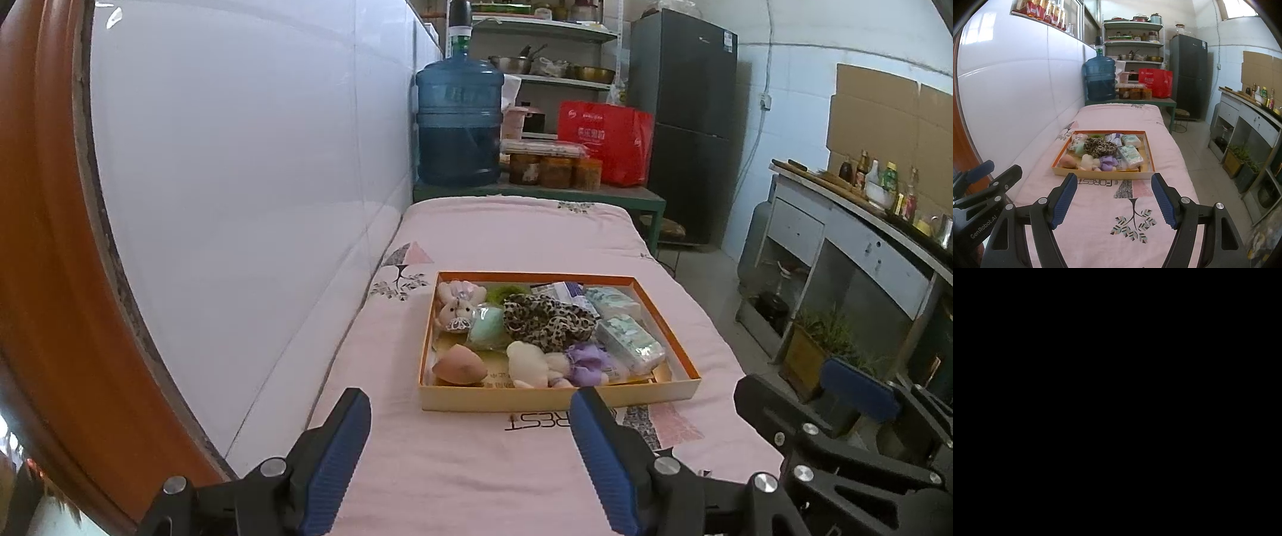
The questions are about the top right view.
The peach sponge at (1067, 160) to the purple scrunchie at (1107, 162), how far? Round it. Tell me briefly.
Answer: Looks like 0.12 meters.
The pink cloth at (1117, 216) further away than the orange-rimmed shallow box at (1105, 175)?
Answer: No
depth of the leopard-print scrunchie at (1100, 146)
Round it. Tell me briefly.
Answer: 0.37 meters, roughly.
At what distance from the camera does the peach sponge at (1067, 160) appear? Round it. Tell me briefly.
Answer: Somewhere near 0.36 meters.
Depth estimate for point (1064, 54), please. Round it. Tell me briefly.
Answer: Estimated at 0.58 meters.
